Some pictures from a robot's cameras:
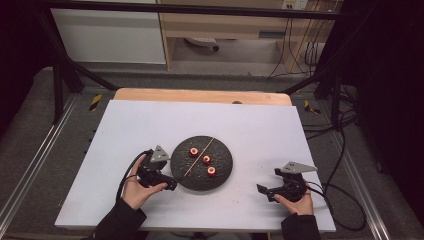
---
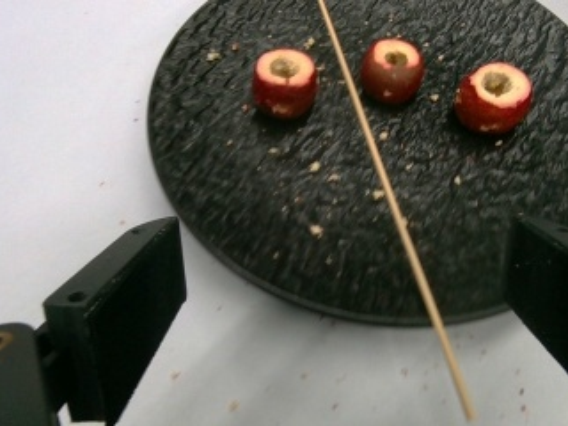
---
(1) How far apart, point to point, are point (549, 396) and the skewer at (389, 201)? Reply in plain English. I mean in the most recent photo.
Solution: Estimated: 9.0 centimetres.
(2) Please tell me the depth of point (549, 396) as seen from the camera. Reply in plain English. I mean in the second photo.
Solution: Close to 13.2 centimetres.
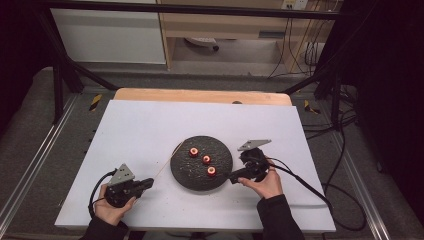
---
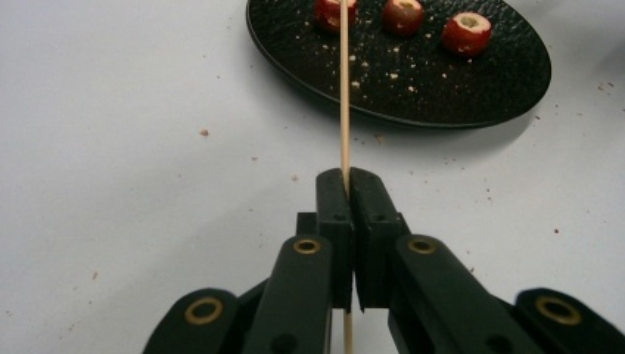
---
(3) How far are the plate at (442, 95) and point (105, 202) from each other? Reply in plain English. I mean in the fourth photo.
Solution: ~19.1 centimetres
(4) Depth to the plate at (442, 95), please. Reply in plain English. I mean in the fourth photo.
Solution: Somewhere near 19.5 centimetres.
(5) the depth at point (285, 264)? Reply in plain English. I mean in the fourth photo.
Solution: 6.5 centimetres.
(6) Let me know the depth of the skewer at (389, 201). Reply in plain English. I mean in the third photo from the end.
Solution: That's 14.1 centimetres.
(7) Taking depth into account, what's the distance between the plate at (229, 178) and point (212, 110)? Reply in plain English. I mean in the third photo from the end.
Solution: Approximately 3.8 centimetres.
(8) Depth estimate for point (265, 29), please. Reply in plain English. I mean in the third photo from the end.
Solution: I'd say 20.2 centimetres.
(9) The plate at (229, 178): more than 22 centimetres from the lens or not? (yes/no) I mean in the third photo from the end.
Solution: no
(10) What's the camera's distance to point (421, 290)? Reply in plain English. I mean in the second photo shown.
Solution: 12.8 centimetres from the camera.
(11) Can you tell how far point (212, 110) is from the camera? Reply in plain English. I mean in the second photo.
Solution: It's 17.8 centimetres away.
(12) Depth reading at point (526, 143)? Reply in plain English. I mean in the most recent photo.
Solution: Close to 19.6 centimetres.
